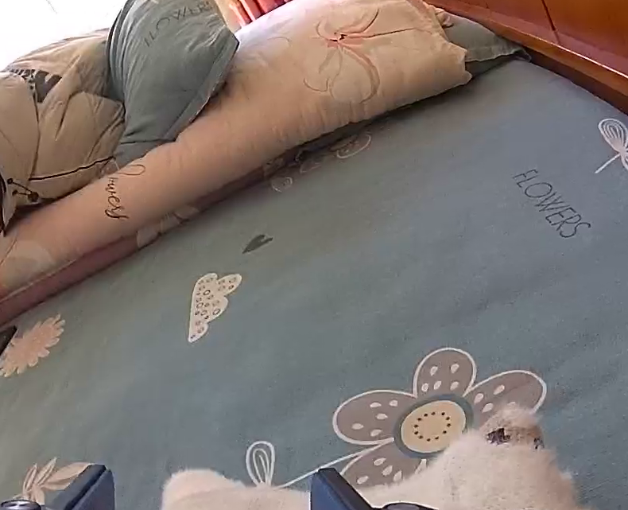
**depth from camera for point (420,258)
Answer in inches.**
21.5 in

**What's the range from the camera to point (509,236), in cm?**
51.0 cm

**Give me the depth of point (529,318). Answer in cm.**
42.1 cm

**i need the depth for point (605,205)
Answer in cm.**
48.2 cm

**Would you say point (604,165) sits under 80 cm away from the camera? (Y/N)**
Y

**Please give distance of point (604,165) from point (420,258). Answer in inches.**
8.3 in

